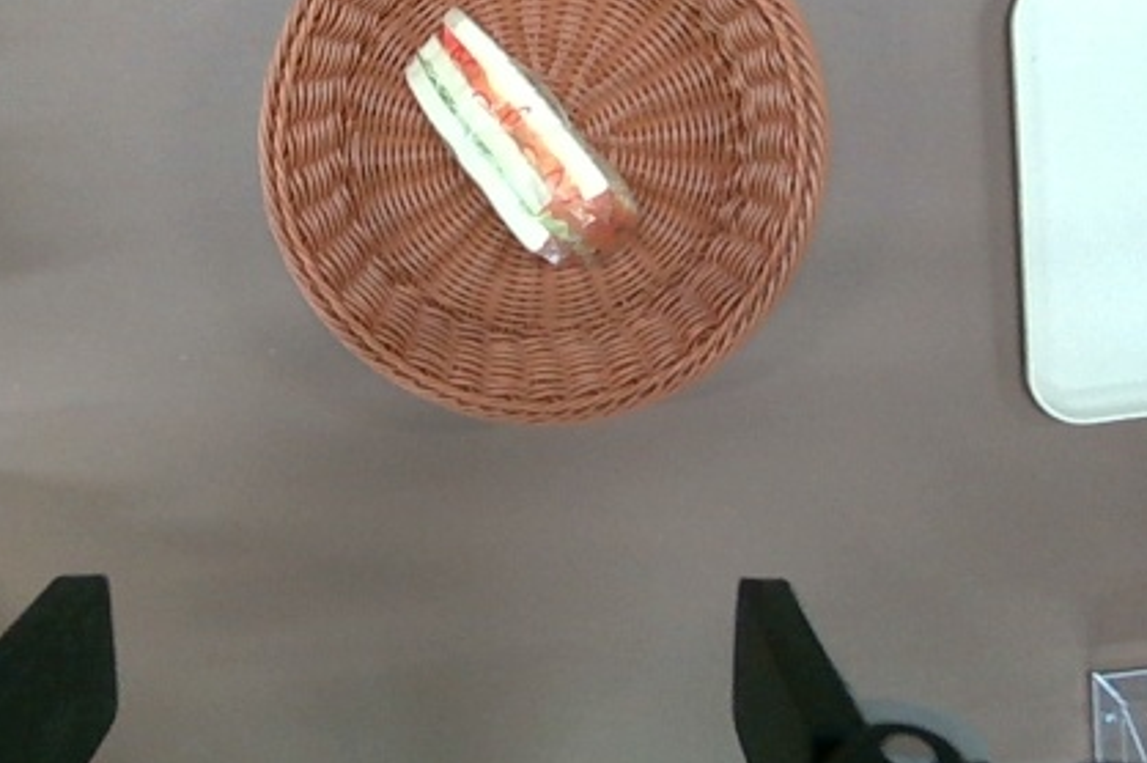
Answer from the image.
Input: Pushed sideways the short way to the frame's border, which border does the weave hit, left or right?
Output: left
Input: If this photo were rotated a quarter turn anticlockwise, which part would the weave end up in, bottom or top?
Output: bottom
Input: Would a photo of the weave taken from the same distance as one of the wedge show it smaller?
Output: no
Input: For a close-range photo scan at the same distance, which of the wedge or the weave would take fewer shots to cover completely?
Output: the wedge
